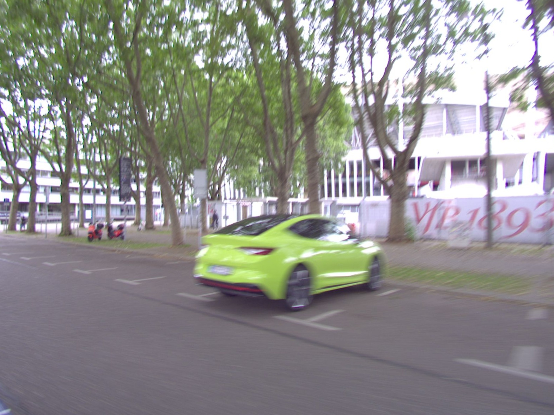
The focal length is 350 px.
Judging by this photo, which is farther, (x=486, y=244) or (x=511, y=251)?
(x=486, y=244)

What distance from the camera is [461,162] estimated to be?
206 feet

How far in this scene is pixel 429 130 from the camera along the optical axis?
75168 mm

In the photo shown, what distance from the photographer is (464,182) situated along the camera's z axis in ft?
201

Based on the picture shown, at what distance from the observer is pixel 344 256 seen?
6.70 metres

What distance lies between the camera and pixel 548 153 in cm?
6500

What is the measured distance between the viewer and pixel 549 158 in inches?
2752

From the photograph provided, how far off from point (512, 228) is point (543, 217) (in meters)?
1.42

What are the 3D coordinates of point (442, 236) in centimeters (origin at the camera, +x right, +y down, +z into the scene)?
(978, 169, 2162)

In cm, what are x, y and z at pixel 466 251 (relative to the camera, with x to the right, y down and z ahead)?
(762, 173, 1484)

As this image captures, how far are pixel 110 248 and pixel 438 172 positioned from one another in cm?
5688

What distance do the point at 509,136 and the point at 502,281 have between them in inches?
2868

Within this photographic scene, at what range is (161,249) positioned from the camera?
666 inches

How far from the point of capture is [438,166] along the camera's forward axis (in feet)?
198

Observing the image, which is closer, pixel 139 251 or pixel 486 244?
pixel 139 251

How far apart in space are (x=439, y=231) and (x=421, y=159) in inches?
1676

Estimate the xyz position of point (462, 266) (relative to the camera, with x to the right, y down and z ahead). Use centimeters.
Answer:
(572, 180, 1135)

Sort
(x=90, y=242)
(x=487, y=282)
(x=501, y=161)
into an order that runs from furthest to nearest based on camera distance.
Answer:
(x=501, y=161)
(x=90, y=242)
(x=487, y=282)

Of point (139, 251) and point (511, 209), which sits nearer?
point (139, 251)

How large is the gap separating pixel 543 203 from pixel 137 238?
24.3 m

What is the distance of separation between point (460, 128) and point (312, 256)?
77.1 m

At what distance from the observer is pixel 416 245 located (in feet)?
55.3

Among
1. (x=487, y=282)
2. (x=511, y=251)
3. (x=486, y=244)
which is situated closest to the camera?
(x=487, y=282)
